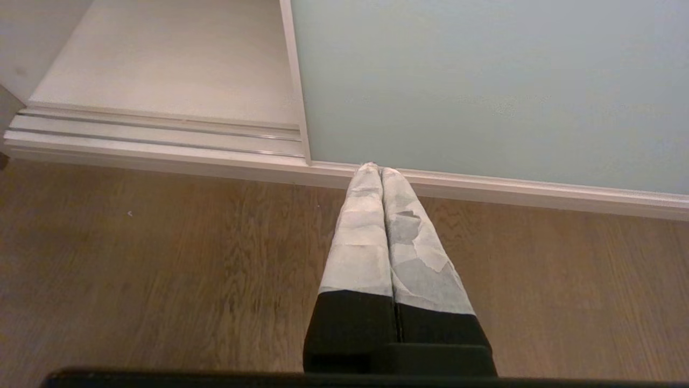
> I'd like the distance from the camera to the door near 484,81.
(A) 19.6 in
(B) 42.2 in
(A)
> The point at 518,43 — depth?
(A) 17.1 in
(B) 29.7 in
(A)
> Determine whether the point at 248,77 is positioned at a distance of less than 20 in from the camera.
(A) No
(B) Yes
(A)
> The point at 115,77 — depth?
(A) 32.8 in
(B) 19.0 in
(A)
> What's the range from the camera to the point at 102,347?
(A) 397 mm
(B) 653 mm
(B)
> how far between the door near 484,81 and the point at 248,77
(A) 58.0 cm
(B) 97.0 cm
(A)
